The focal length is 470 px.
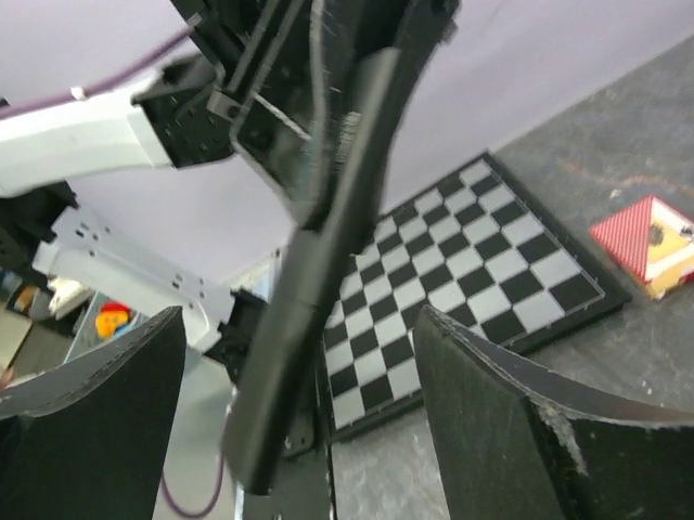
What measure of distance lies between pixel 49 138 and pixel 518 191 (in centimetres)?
49.0

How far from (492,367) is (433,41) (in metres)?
0.149

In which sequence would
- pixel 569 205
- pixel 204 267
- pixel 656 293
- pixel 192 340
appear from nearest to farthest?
1. pixel 656 293
2. pixel 192 340
3. pixel 569 205
4. pixel 204 267

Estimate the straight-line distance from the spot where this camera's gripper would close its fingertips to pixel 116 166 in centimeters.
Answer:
26.7

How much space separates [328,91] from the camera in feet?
0.543

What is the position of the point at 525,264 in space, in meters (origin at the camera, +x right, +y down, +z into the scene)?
(0.181, 0.005, 0.499)

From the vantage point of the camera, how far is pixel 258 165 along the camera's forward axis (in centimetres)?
18.7

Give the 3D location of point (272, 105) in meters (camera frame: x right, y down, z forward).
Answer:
(-0.032, -0.065, 0.196)

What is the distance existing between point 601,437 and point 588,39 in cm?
76.6

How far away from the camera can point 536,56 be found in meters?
0.687

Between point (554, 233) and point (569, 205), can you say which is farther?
point (569, 205)

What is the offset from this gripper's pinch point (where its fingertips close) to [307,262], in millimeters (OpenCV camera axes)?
(2, -16, 4)

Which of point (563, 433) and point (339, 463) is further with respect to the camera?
point (339, 463)

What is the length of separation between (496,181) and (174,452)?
1.859 ft

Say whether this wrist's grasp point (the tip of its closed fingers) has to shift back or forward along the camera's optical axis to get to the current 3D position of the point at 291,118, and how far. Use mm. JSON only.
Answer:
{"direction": "forward", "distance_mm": 39}

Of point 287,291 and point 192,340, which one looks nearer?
point 287,291

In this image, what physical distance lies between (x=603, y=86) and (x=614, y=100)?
0.147ft

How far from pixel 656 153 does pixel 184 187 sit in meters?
0.634

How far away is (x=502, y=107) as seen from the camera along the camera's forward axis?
726 millimetres

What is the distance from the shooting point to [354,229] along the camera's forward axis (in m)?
0.149

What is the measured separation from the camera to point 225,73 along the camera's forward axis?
0.275 meters

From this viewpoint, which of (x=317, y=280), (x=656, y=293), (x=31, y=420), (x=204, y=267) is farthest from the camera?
(x=204, y=267)

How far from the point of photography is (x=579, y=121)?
62.5cm

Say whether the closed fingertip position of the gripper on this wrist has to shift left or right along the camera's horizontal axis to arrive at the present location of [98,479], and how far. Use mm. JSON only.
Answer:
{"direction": "left", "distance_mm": 30}

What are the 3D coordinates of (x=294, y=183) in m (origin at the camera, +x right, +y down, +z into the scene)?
(-0.019, -0.028, 0.169)

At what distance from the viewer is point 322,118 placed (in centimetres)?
16.2

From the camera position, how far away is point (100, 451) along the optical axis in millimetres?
82
